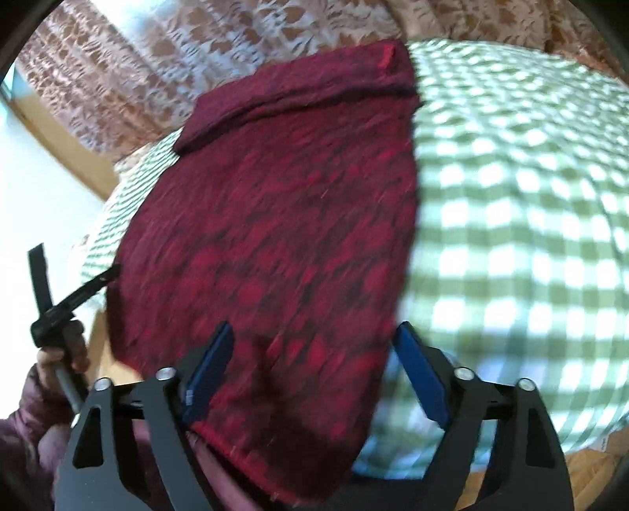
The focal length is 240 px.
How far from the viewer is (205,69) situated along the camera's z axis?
1.399ft

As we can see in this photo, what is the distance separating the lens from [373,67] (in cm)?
19.4

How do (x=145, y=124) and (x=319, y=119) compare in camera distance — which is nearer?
(x=319, y=119)

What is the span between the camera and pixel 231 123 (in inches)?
11.22

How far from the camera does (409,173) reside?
0.14m

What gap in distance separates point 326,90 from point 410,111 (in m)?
0.10

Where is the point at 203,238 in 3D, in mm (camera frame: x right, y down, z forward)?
(-93, -20, 190)

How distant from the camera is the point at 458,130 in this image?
138 mm

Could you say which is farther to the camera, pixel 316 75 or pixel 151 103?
pixel 151 103

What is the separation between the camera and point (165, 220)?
0.24 m

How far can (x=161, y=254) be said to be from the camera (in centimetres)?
20.8

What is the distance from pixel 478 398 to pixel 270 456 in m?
0.11

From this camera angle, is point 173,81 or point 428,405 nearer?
point 428,405

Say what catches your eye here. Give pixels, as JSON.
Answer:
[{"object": "checked cloth", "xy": [510, 197]}]

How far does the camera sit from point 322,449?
0.310 feet

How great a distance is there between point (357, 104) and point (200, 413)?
266 millimetres

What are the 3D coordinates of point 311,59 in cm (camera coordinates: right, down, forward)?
(-0.4, -27.9, 24.9)

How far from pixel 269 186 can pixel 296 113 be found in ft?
0.40
